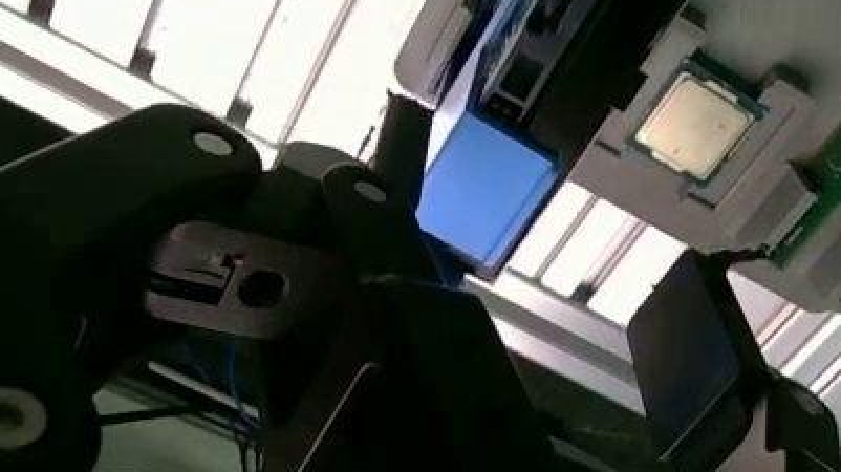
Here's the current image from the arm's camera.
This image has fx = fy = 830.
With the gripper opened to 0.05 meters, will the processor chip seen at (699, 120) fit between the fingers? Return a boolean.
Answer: true
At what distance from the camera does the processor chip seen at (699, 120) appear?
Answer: It's roughly 29.4 centimeters from the lens.
